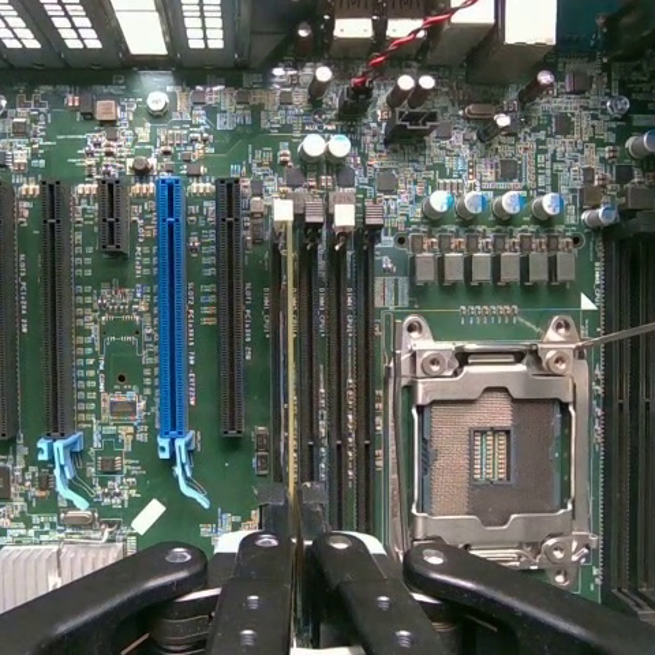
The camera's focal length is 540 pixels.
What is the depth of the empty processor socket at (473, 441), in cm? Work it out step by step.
Real size ~ 7.0 cm
Opposite edges: (405, 444), (589, 437)
Apparent size = sqrt((589 - 405)**2 + (444 - 437)**2) = 184 px
Depth = focal length * real size / apparent size = 540 * 7.0 / 184 = 20.5 cm
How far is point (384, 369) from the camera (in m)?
0.20
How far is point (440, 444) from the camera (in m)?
0.20
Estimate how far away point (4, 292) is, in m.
0.19
